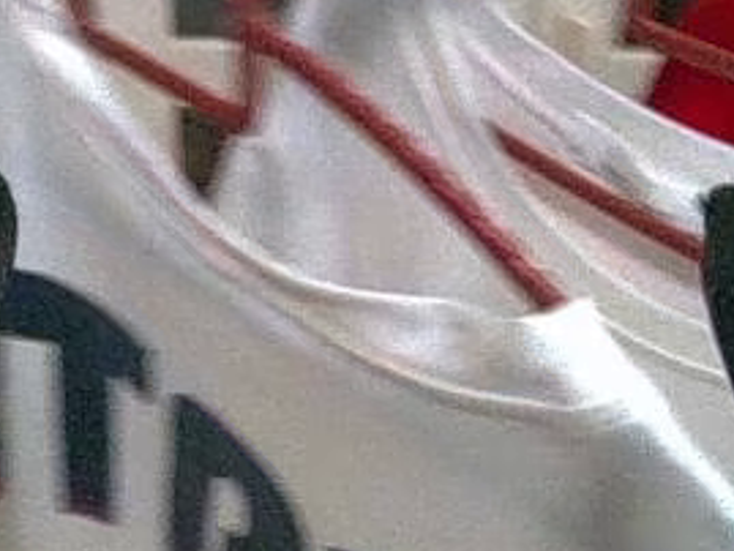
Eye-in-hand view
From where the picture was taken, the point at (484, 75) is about 34.2 cm away.
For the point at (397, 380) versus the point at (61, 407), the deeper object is the point at (61, 407).
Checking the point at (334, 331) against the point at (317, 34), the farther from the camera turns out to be the point at (317, 34).
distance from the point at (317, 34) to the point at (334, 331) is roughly 13.7 cm
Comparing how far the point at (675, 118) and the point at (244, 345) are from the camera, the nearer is the point at (244, 345).
